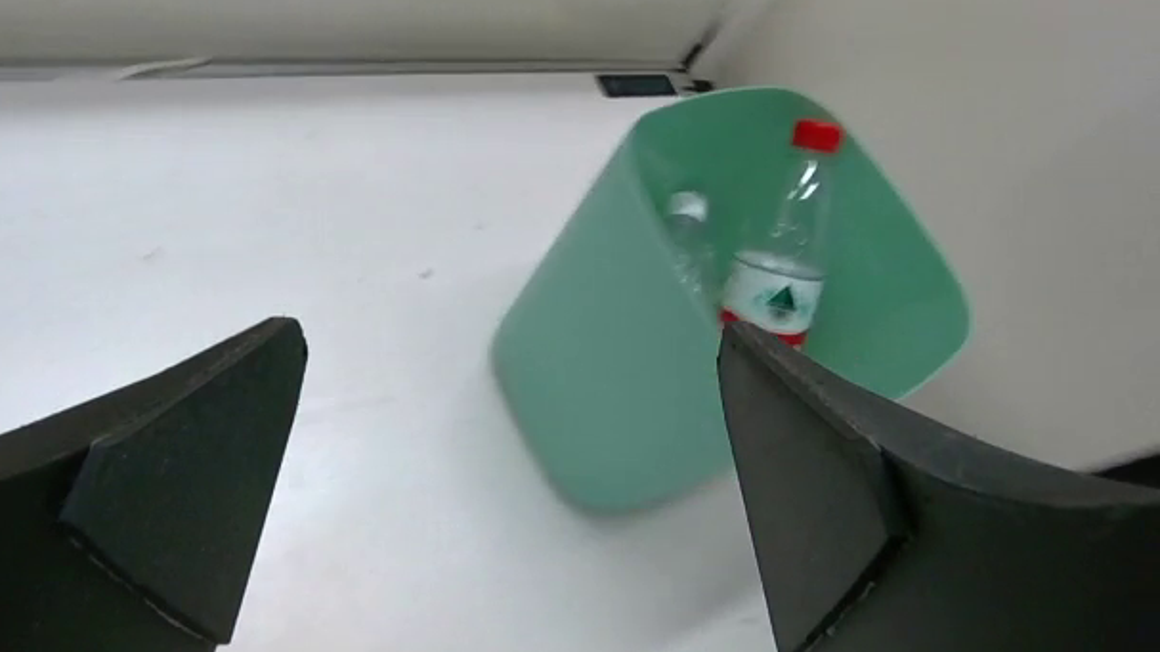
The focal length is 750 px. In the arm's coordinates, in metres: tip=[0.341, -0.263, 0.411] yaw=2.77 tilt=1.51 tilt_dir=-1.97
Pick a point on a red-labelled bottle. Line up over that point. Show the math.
Red-labelled bottle: at (778, 247)
Where the gripper would land: (253, 628)
Gap right in the image: about 0.267 m
Gap up in the image: about 0.222 m
Image right, in the arm's axes = (cos(yaw), sin(yaw)) = (cos(2.77), sin(2.77)) = (-0.932, 0.363)
Image up, in the arm's axes = (-sin(yaw), cos(yaw)) = (-0.363, -0.932)
Move = gap right * image right + gap up * image up = 0.267 * (-0.932, 0.363) + 0.222 * (-0.363, -0.932) = (-0.329, -0.110) m
Target = tip + move = (0.341, -0.263) + (-0.329, -0.110) = (0.012, -0.373) m
Length of the move = sqrt((-0.329)^2 + (-0.110)^2) = 0.347 m
Lined up before the move (within 0.02 m)? 0.347 >= 0.02, so no
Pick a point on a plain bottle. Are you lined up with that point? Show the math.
Plain bottle: at (687, 224)
Where the gripper would land: (253, 628)
Gap right in the image: about 0.238 m
Gap up in the image: about 0.272 m
Image right, in the arm's axes = (cos(yaw), sin(yaw)) = (cos(2.77), sin(2.77)) = (-0.932, 0.363)
Image up, in the arm's axes = (-sin(yaw), cos(yaw)) = (-0.363, -0.932)
Move = gap right * image right + gap up * image up = 0.238 * (-0.932, 0.363) + 0.272 * (-0.363, -0.932) = (-0.321, -0.167) m
Target = tip + move = (0.341, -0.263) + (-0.321, -0.167) = (0.020, -0.430) m
Length of the move = sqrt((-0.321)^2 + (-0.167)^2) = 0.362 m
Lined up (within 0.02 m)? 0.362 >= 0.02, so no
